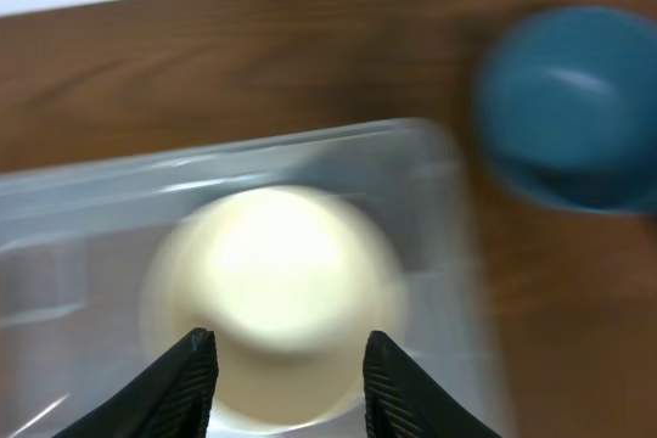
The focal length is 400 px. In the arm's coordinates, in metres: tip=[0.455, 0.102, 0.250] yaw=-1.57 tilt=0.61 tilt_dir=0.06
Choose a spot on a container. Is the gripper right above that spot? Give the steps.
Container: pixel (29, 245)
Where the gripper would land: (296, 311)
Error right in the picture ≈ -0.248 m
Error up in the picture ≈ 0.054 m
Picture right, in the arm's axes = (cos(yaw), sin(yaw)) = (cos(-1.57), sin(-1.57)) = (0.001, -1.000)
Picture up, in the arm's axes = (-sin(yaw), cos(yaw)) = (1.000, 0.001)
Move = error right * picture right + error up * picture up = -0.248 * (0.001, -1.000) + 0.054 * (1.000, 0.001) = (0.054, 0.248) m
Target = tip + move = (0.455, 0.102) + (0.054, 0.248) = (0.509, 0.350) m
Distance to move = sqrt(0.054^2 + 0.248^2) = 0.254 m
Lined up (within 0.02 m)? 0.254 >= 0.02, so no
